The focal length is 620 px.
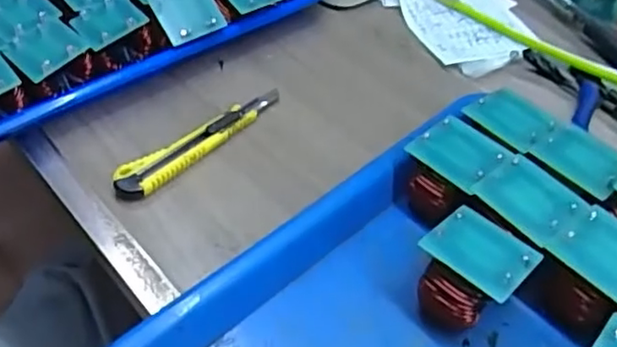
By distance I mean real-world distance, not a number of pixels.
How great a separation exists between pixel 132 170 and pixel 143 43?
0.116m

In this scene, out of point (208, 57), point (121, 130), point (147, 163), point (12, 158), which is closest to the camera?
point (147, 163)

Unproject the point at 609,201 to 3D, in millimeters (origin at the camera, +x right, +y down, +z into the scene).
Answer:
(163, 14, 357)

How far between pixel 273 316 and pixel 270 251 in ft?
0.110

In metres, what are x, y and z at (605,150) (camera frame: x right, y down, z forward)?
(0.171, -0.014, 0.379)

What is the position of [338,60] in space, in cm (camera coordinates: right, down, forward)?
(2.4, -9.3, 51.2)

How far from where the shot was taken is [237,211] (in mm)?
384

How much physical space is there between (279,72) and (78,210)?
20.1 cm

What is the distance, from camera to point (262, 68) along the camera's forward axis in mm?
496

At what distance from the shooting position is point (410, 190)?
1.282 feet

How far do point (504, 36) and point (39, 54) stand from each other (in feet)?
1.226

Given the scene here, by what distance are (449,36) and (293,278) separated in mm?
285

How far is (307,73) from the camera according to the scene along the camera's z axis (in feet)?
1.638

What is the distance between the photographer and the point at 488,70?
0.505 meters

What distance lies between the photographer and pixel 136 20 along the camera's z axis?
1.396 ft

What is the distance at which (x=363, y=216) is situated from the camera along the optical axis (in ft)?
1.236

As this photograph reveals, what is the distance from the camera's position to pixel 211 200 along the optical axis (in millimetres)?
387

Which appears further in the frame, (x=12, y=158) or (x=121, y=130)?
(x=12, y=158)

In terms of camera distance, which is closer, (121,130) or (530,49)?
(121,130)

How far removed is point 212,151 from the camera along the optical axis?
0.417 meters

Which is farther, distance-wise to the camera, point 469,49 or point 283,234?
point 469,49

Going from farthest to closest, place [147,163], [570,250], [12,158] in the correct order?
[12,158]
[147,163]
[570,250]

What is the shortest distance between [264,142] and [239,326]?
0.148 metres
